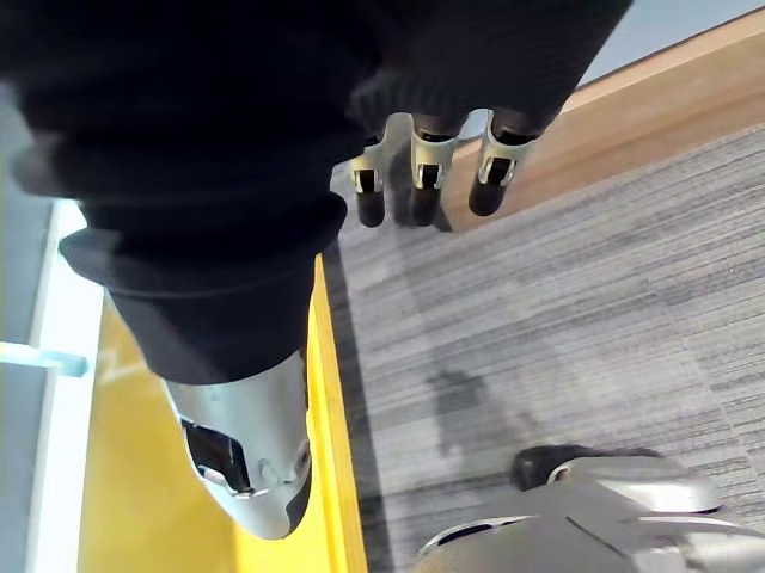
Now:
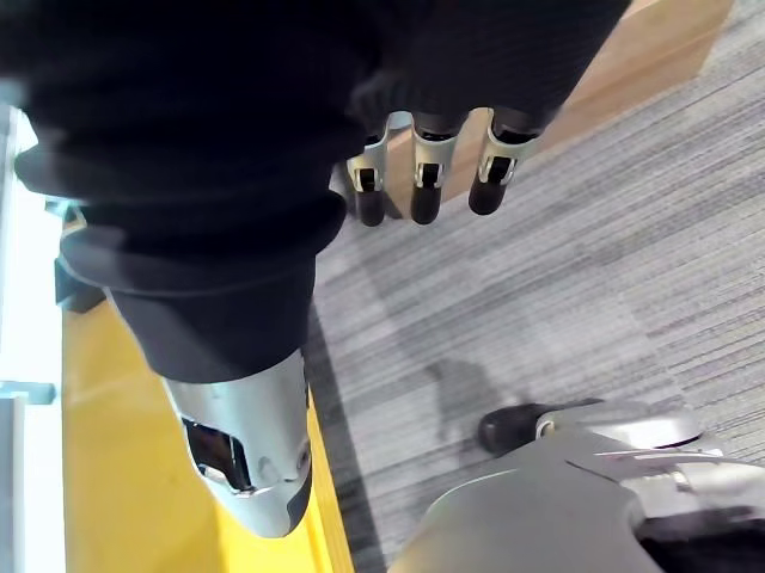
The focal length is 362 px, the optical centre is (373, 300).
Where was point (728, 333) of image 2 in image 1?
out of view
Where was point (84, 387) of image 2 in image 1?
[120, 364]
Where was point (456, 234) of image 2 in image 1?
[507, 254]
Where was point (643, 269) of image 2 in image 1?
[714, 314]
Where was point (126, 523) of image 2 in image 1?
[142, 511]
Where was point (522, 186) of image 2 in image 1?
[586, 211]
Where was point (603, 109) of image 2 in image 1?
[683, 139]
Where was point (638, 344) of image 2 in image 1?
[702, 396]
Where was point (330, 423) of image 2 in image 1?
[356, 434]
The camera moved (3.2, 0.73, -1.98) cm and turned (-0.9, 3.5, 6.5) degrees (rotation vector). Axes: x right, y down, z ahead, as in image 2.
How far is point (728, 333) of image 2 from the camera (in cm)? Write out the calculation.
Same point in image 1: out of view, so can't triangulate
Depth ≈ 48.5 cm
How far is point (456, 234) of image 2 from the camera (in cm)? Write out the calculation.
Same point in image 1: (507, 254)
Lens distortion: small
With the camera's turn undone = (507, 254) rotated by (0.9, -3.5, -6.5) degrees = (476, 236)
Parallax in x = 476 - 456 = 20 px
Pixels from centre = 476 - 373 = 103 px
Depth = (focal length · move right - pixels from centre · move ahead) / parallax = (362 · 3.2 - 103 · (-1.98)) / 20 = (1158.4 - (-203.94)) / 20 = 1362.34 / 20 = 68.1 cm
